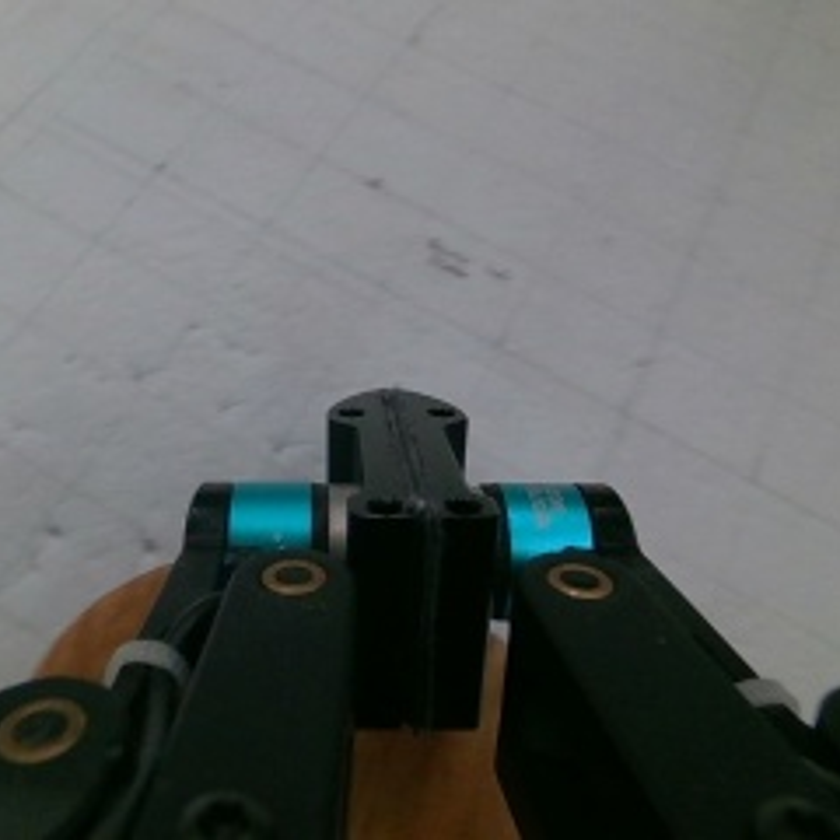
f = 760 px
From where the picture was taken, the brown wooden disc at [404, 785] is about 4 inches away.
